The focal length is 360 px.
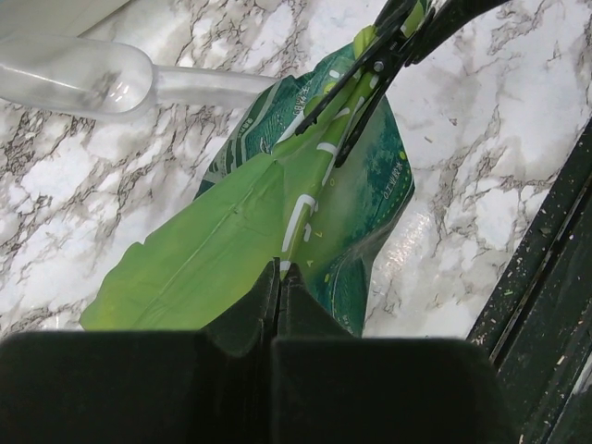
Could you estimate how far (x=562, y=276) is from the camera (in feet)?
1.050

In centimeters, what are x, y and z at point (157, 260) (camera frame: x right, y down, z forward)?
(-6.9, 1.7, 17.6)

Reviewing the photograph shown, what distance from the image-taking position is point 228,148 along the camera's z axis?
232 millimetres

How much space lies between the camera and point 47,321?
28.0cm

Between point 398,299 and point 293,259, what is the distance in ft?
0.603

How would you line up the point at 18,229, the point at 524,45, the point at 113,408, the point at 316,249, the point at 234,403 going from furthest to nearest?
the point at 524,45
the point at 18,229
the point at 316,249
the point at 234,403
the point at 113,408

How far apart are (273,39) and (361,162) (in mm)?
207

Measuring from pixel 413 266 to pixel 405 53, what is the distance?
205 mm

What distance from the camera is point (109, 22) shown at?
318mm

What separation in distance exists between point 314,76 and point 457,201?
0.612 feet

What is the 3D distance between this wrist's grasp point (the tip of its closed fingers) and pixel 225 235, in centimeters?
3.6

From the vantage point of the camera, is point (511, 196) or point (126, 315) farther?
point (511, 196)

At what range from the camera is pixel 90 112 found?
0.303 metres

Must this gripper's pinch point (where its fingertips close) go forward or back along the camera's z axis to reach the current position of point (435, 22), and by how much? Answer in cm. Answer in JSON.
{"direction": "back", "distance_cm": 2.4}

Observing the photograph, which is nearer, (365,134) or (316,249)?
(316,249)

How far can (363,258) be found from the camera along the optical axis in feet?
0.709

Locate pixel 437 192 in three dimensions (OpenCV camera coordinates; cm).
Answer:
(12.3, -3.0, 32.0)

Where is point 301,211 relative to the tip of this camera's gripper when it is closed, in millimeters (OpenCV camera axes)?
(7, -25, -3)

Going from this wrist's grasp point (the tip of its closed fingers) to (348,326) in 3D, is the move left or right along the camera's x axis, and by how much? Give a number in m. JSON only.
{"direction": "right", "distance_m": 0.033}

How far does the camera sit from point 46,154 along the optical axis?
29.8cm

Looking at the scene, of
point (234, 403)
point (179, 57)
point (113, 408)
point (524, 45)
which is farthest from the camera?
point (524, 45)

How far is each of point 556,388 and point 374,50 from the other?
1.064ft

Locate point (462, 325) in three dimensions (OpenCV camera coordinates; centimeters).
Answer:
(13.9, 8.4, 30.5)

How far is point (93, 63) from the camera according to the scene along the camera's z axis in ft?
0.992

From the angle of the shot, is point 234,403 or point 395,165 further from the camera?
point 395,165

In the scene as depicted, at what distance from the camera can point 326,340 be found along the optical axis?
0.034 meters

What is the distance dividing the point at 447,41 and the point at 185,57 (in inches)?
9.65
